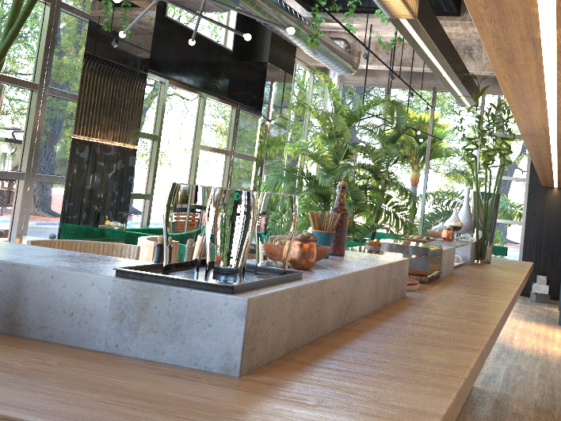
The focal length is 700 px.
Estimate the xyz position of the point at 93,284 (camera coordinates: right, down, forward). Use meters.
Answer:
(-0.39, 0.15, 1.55)

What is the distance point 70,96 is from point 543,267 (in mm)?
9149

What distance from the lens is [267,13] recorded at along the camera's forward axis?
8.52 meters

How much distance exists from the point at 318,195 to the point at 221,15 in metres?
2.86

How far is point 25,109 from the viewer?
661cm

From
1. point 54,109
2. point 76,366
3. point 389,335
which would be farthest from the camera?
point 54,109

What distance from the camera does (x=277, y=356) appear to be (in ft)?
5.23

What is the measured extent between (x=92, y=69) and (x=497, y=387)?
15.0 feet

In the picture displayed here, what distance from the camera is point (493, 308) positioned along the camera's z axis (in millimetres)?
2731

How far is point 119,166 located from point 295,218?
19.0ft

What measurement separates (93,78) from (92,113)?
1.09 ft

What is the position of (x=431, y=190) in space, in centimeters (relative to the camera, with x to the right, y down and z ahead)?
(293, -38, 1351)

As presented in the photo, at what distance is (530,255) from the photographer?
12578 millimetres

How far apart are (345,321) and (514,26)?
108 cm

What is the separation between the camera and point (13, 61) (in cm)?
638

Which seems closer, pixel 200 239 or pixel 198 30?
pixel 200 239

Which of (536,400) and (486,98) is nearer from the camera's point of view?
(536,400)

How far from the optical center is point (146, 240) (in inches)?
136

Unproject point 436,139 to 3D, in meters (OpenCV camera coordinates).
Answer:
(3.05, -1.37, 13.48)

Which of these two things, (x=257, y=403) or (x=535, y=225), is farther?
(x=535, y=225)

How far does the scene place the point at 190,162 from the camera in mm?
9438

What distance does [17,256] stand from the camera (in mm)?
1728

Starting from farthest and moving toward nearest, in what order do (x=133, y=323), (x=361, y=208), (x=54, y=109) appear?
(x=361, y=208), (x=54, y=109), (x=133, y=323)
